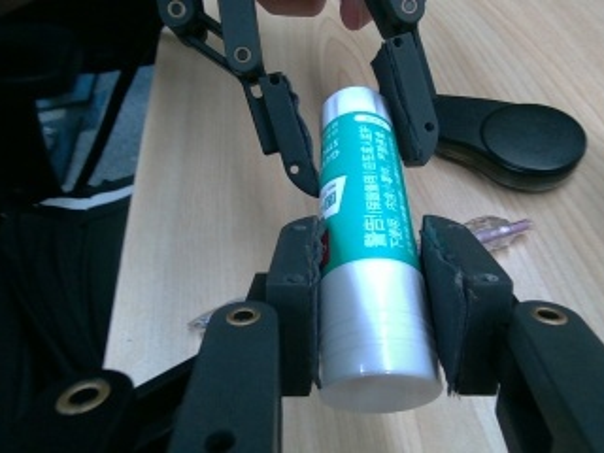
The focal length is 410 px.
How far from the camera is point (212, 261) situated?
0.633 feet

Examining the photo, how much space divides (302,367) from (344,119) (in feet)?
0.200

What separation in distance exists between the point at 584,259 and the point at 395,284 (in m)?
0.136

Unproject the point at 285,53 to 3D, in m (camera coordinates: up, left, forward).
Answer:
(0.119, 0.011, 0.284)

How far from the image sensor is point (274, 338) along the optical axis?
61mm

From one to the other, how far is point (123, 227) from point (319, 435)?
0.705 ft

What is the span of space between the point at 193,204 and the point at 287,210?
50 millimetres

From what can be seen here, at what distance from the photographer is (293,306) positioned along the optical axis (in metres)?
0.067

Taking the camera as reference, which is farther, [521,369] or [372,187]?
[372,187]

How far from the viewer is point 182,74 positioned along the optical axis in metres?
0.287

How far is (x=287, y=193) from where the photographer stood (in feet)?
0.687

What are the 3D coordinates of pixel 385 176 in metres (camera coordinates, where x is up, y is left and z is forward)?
(0.011, -0.019, 0.089)

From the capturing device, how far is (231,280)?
18.5 cm

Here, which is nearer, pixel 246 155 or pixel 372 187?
pixel 372 187

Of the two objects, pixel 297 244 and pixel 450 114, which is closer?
pixel 297 244

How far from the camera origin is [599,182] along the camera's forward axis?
182 mm

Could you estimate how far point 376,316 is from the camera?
0.068 meters
